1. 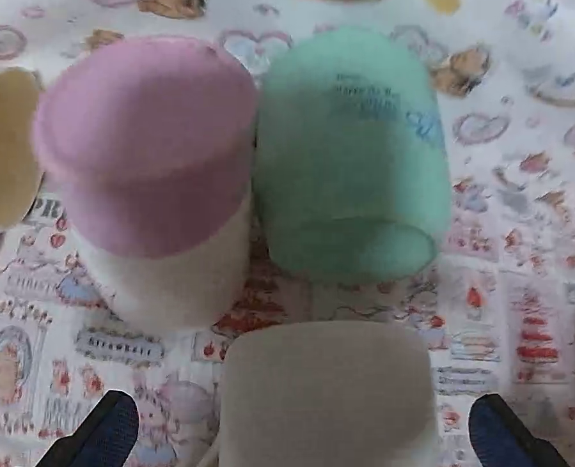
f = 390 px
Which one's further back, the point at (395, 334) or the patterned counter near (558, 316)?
The patterned counter near (558, 316)
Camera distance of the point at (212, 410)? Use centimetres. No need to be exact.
16 cm
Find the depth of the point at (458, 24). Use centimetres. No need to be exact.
14 cm
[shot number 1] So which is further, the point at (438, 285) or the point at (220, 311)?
The point at (438, 285)
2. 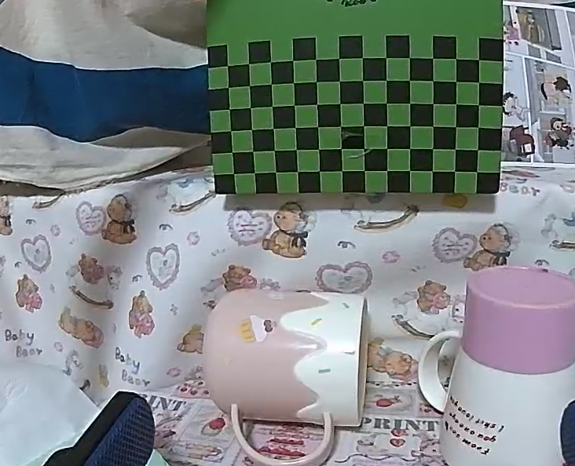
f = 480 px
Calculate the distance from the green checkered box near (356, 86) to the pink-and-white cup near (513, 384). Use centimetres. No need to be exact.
18 cm
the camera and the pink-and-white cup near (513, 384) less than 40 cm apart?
Yes
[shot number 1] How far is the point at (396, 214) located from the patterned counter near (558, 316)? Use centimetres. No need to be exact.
18 cm
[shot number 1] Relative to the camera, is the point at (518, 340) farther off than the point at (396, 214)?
Yes
